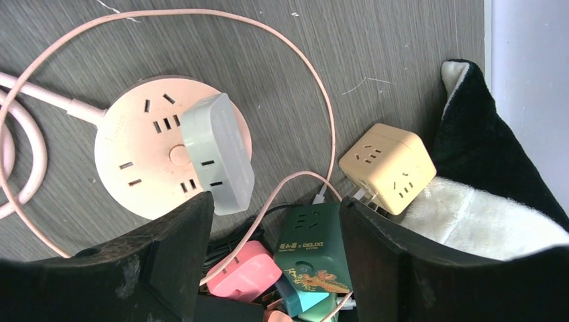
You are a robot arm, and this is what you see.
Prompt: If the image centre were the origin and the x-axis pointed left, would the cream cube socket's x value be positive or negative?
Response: negative

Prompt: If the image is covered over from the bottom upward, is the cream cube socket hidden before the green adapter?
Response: no

